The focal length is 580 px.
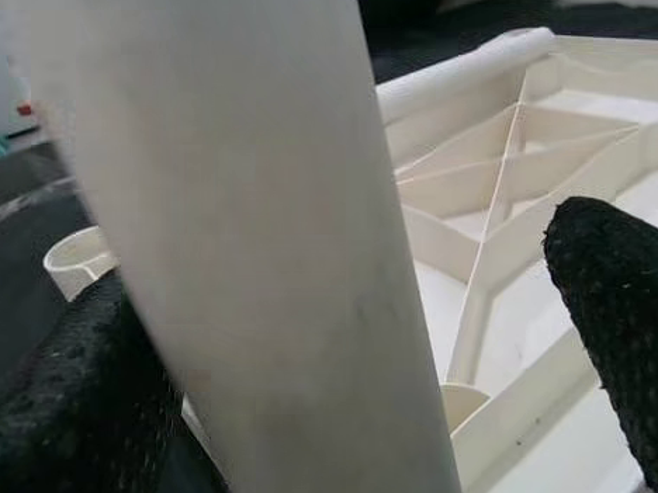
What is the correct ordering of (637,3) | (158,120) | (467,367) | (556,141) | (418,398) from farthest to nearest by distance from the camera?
(637,3) > (556,141) > (467,367) > (418,398) > (158,120)

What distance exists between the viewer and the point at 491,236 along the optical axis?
283 mm

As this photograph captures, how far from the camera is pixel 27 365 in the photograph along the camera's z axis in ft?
0.222

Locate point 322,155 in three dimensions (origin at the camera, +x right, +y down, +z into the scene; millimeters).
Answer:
(-1, -11, 67)

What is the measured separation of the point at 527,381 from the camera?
20.8 cm

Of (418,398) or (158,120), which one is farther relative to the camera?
(418,398)

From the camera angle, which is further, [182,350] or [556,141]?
[556,141]

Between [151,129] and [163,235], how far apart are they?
0.013m

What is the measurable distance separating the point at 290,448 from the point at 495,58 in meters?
0.451

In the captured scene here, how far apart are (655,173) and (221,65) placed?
0.340 meters

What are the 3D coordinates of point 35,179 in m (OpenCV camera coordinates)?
(-0.312, -0.072, 0.619)

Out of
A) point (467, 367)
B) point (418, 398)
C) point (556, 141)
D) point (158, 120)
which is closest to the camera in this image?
point (158, 120)

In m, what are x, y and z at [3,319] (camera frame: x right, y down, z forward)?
(-0.212, 0.047, 0.385)

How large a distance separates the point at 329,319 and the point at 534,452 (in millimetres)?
159

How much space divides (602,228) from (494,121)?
35.8cm

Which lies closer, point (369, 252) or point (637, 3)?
point (369, 252)

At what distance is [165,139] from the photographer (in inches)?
2.44

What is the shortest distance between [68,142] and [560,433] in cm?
19.5

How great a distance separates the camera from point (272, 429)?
74 millimetres

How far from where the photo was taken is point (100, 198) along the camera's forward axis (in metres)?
0.069

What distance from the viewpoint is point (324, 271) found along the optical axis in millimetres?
71

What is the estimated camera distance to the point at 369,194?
74 millimetres

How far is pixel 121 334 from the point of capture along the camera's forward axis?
0.235ft
